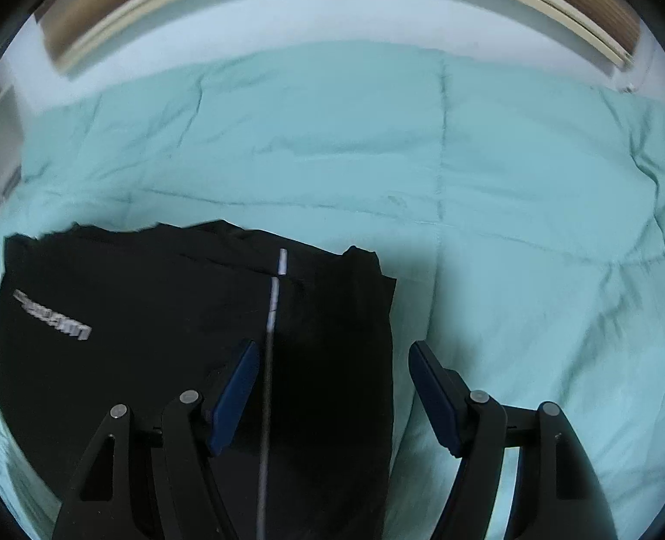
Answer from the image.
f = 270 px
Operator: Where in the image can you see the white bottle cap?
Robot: no white bottle cap in this image
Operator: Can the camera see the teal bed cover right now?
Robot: yep
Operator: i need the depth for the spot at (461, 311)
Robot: 19.4 centimetres
